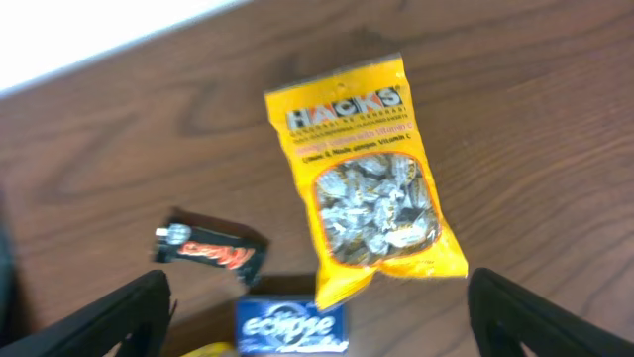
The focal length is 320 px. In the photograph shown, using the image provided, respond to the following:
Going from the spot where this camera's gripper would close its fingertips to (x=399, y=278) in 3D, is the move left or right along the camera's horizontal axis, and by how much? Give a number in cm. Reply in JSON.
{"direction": "right", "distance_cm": 6.5}

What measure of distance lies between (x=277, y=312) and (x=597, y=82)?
304mm

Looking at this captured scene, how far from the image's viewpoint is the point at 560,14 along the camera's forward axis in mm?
263

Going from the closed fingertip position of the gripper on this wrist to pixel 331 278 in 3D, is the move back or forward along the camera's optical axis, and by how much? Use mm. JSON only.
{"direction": "forward", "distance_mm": 123}

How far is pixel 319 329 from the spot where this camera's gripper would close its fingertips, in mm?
145

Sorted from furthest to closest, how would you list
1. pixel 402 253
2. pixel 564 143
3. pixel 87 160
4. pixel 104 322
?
pixel 87 160 > pixel 564 143 > pixel 402 253 > pixel 104 322

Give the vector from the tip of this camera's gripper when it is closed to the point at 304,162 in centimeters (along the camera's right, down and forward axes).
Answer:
(-0.7, -4.6, 13.9)

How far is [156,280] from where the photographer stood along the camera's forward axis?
3.49 inches

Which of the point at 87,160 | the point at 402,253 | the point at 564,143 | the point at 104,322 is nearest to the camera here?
the point at 104,322

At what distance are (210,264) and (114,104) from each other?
6.64 inches

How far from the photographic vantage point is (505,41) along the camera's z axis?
264 mm

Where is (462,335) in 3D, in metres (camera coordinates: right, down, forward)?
(0.109, 0.117, 0.235)

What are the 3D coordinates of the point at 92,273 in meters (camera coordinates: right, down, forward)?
(-0.183, 0.079, 0.262)

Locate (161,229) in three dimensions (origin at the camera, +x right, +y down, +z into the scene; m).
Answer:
(-0.120, 0.041, 0.252)

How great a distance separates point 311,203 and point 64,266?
8.51 inches

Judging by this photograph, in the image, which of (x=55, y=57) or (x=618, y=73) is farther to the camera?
(x=55, y=57)

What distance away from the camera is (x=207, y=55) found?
0.930 feet

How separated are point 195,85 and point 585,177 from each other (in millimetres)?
323

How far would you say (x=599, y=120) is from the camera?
0.814ft

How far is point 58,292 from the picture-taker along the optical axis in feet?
0.860

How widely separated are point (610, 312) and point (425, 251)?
0.145 m

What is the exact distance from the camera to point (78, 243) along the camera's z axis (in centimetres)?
26.7

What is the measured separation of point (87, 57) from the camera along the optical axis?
294 mm

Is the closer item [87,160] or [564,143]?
[564,143]

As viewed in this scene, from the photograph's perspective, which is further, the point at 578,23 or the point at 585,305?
the point at 578,23

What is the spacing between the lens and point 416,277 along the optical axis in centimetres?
24.3

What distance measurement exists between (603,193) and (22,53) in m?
0.487
